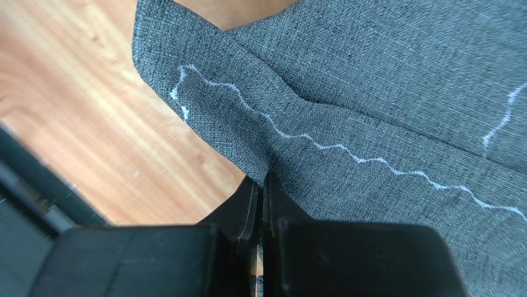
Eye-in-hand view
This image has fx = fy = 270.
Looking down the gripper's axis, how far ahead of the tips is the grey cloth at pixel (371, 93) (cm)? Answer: 2.7cm
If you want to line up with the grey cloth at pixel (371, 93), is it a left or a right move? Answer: right
